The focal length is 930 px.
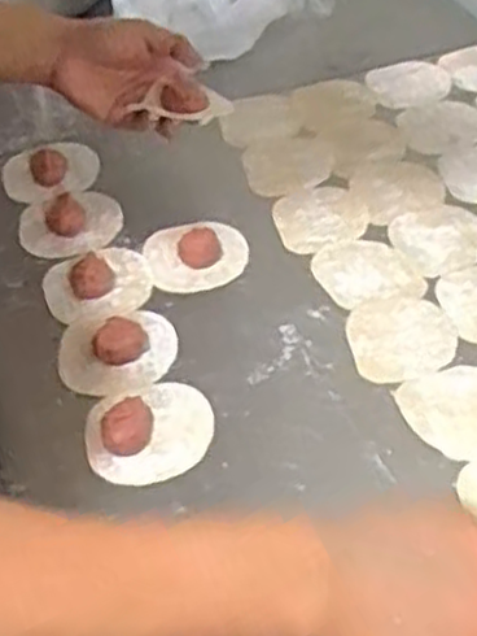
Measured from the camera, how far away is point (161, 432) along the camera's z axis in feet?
2.045

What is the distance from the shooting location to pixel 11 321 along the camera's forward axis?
67.6 centimetres

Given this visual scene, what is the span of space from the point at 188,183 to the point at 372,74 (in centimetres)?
21.9

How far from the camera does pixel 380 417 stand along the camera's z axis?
0.627 m

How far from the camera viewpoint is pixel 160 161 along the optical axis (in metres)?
0.828

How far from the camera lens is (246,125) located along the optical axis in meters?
0.844

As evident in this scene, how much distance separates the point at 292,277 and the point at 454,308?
0.123 m

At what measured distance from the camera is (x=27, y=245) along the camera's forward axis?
2.415 feet

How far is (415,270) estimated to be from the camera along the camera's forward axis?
0.724 meters

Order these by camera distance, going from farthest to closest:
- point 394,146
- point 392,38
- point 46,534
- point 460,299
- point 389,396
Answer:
1. point 392,38
2. point 394,146
3. point 460,299
4. point 389,396
5. point 46,534

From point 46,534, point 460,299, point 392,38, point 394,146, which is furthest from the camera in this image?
point 392,38

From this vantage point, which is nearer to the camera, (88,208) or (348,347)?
(348,347)

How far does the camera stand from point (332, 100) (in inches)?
33.91

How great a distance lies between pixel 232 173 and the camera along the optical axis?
0.844 m

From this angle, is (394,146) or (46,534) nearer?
(46,534)

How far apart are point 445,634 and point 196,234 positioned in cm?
41.7

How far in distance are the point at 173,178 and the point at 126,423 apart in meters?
0.301

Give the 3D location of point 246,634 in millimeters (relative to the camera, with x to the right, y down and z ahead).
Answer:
(3, 125, 378)

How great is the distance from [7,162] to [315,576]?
534 millimetres

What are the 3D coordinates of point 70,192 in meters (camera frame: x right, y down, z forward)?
(-0.141, -0.105, 0.778)

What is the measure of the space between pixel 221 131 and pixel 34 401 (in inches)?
13.13

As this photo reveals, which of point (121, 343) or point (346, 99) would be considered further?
point (346, 99)

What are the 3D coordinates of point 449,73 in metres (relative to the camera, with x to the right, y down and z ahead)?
(0.204, -0.237, 0.892)
